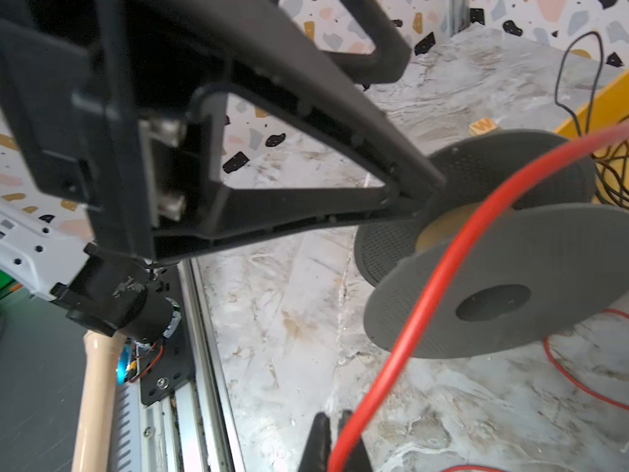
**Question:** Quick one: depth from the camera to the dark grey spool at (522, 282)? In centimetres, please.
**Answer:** 20.1 cm

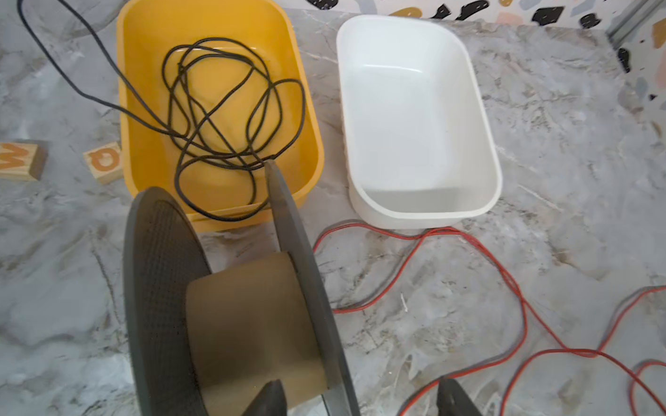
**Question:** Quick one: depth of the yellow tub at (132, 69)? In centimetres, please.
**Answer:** 32.5 cm

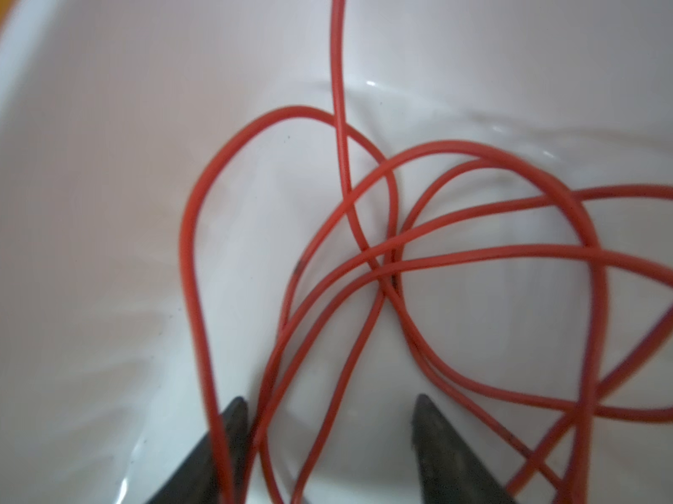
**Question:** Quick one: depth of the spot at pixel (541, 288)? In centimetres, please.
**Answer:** 10.2 cm

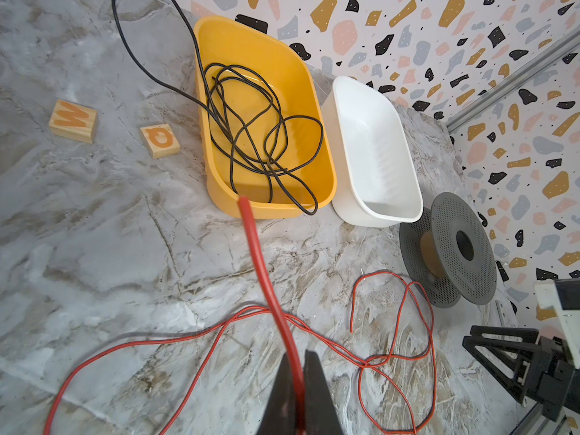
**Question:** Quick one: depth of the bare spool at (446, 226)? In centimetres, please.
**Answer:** 41.7 cm

